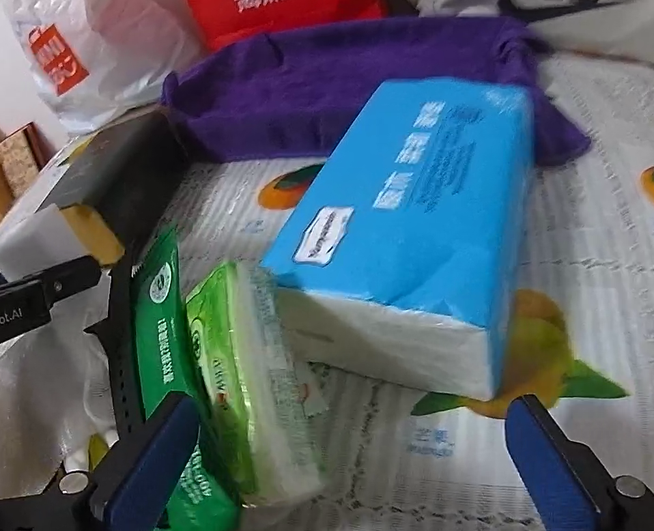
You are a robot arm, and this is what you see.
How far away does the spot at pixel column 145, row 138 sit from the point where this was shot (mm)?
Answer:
Looks like 284 millimetres.
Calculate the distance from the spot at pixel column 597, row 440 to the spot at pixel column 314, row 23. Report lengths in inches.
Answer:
That's roughly 18.9 inches.
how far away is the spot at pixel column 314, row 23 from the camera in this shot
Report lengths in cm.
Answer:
43.3 centimetres from the camera.
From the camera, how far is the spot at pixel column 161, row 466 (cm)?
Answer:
Close to 8.2 centimetres.
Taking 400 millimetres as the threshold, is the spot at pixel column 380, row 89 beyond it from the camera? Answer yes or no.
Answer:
no
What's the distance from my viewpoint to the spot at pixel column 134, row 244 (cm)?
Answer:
I'd say 27.3 centimetres.
